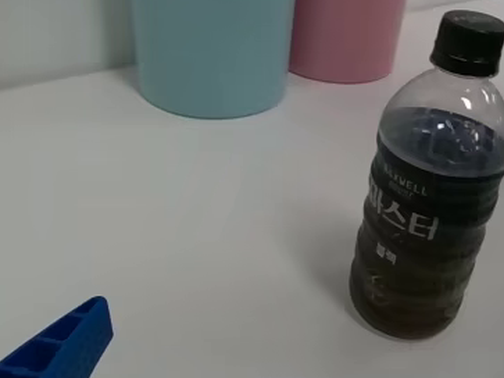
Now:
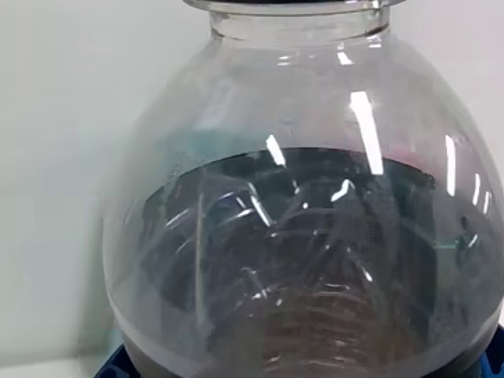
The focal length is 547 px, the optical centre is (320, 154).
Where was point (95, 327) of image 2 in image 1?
[120, 41]
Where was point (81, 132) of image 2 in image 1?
out of view
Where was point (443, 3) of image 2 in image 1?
out of view
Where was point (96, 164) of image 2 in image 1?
out of view
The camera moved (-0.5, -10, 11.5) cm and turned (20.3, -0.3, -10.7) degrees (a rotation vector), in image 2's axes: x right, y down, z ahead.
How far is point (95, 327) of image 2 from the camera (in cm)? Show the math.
Same point in image 1: (120, 41)
Lens distortion: small
Without the rotation = (120, 41) rotated by (-20.3, 0.3, 10.7) degrees = (133, 202)
Disparity in y = 202 − 327 = -125 px
Pixels from centre = 202 − 154 = 48 px
Depth = (focal length × move down − pixels from centre × move ahead) / disparity = (547 × (-10) − 48 × 11.5) / (-125) = (-5470 − 552) / (-125) = -6022 / (-125) = 48.2 cm
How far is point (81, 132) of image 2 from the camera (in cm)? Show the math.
Same point in image 1: out of view, so can't triangulate
Depth by eye ≈ 40.9 cm
